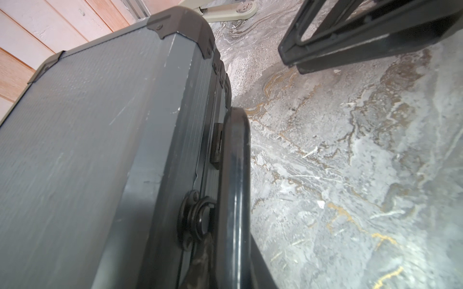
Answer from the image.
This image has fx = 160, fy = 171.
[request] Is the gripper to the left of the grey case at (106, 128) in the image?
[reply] no
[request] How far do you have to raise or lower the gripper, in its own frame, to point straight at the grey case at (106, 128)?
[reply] 0.055 meters up
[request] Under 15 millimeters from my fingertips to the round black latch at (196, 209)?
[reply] no
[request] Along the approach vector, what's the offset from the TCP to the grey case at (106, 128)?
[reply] 0.026 meters
